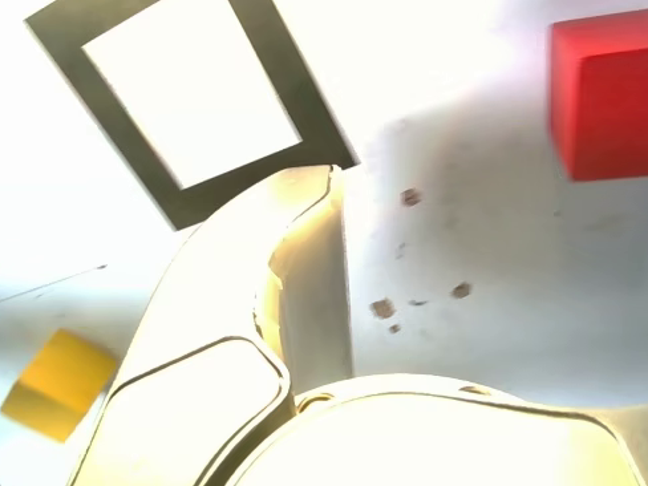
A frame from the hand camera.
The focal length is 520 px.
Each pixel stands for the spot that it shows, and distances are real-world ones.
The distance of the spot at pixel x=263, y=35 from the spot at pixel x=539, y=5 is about 3.8 in.
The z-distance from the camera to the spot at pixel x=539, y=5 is 6.6 in.
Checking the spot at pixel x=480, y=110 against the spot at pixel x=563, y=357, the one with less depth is the spot at pixel x=480, y=110.
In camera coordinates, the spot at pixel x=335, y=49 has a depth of 7.4 in.
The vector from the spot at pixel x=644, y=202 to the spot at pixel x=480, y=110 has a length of 3.0 in.
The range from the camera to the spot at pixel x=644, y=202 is 7.9 in.
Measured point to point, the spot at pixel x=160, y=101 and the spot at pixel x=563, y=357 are 8.8 in apart.
